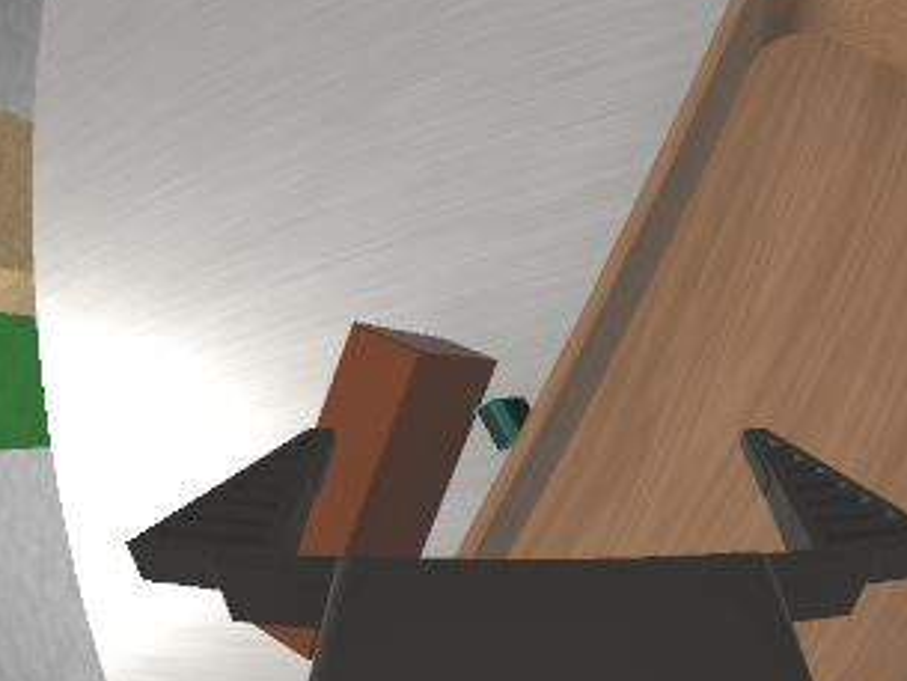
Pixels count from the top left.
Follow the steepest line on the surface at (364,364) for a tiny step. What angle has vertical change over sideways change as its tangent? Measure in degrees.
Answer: 0
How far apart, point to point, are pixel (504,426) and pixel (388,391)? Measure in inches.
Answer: 1.7
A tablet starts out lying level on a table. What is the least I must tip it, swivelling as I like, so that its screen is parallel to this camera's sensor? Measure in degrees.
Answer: 19
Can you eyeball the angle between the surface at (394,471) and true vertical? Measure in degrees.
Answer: 0
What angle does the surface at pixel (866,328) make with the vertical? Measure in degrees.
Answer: 90
